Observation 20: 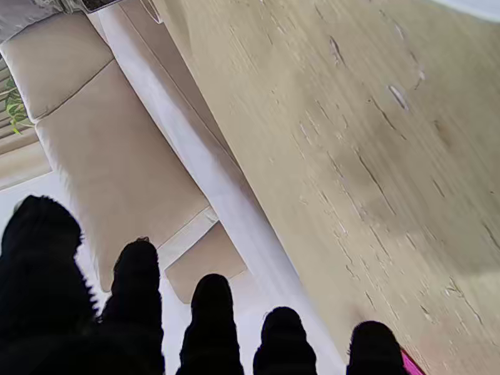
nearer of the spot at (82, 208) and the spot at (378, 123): the spot at (378, 123)
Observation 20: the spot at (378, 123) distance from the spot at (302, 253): 11.5 inches
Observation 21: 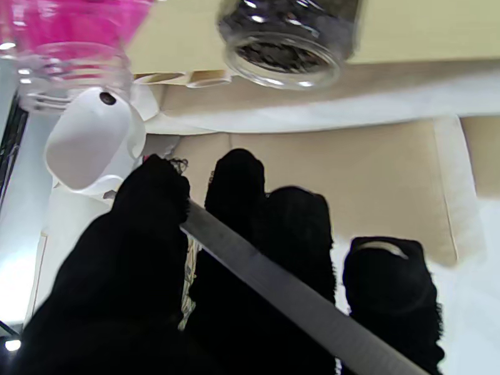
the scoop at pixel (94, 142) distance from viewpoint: 5.2 inches
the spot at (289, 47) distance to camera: 10.4 inches
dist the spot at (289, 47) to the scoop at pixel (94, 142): 7.2 inches
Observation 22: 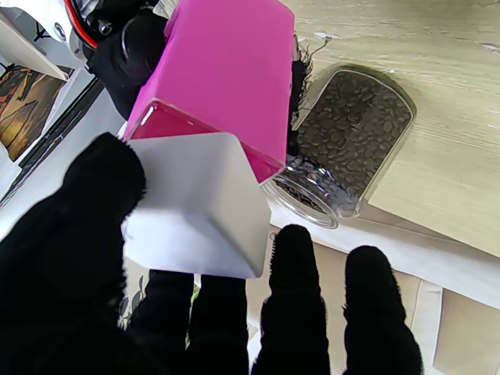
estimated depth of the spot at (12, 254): 2.2 inches
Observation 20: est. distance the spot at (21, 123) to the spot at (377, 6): 27.1 inches
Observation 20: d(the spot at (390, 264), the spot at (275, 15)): 8.1 inches
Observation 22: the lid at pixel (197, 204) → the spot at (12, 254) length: 1.8 inches
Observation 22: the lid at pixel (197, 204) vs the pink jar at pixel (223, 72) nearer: the lid
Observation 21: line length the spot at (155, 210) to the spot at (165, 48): 25.7 inches
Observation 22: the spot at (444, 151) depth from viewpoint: 15.5 inches
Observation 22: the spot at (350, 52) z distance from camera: 13.6 inches
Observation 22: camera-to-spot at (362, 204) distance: 13.5 inches
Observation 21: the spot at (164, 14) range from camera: 20.4 inches
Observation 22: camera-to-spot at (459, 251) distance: 23.0 inches
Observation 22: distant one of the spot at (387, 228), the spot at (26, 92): the spot at (26, 92)
